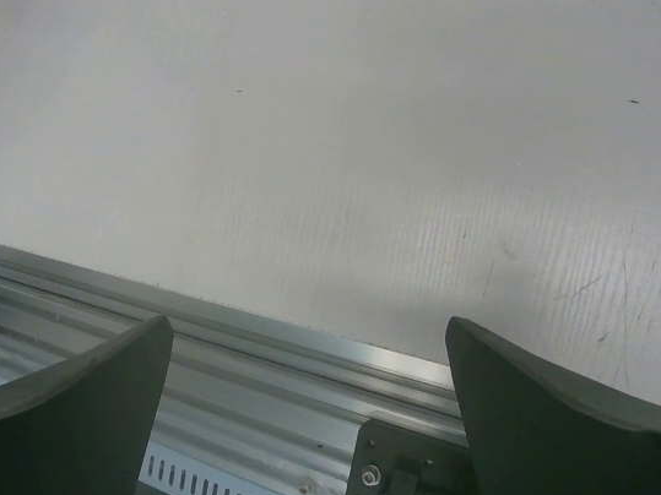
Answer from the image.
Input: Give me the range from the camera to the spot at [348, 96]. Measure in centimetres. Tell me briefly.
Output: Roughly 34.5 centimetres from the viewpoint.
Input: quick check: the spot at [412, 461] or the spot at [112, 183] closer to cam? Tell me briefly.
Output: The spot at [412, 461], I think.
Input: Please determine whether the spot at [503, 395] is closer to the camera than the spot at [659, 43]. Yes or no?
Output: yes
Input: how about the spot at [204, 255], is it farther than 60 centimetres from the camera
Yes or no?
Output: no
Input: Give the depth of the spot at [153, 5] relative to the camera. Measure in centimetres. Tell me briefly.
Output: That's 40.6 centimetres.
